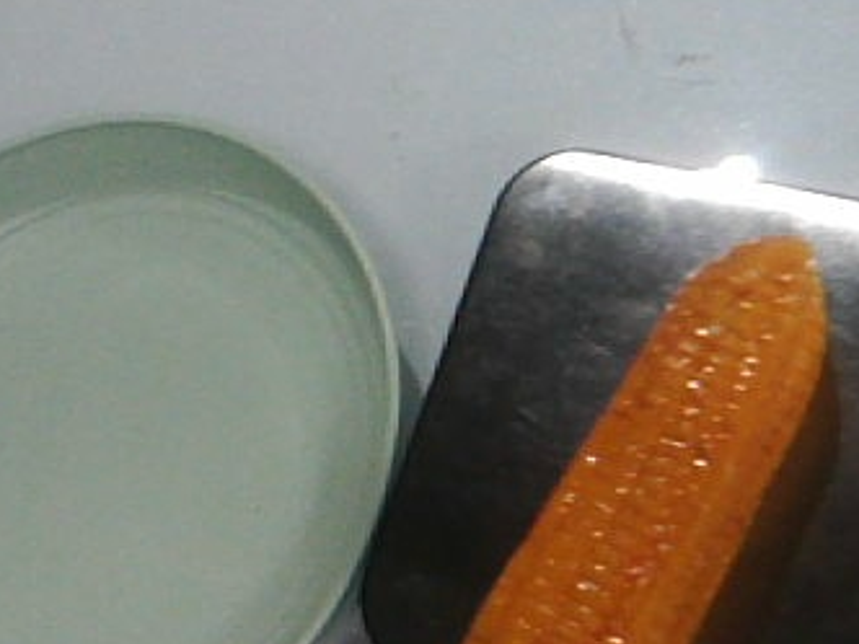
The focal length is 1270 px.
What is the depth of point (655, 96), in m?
0.368
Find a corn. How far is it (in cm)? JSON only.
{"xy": [648, 528], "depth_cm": 25.5}
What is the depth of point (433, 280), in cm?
36.9
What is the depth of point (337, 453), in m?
0.353
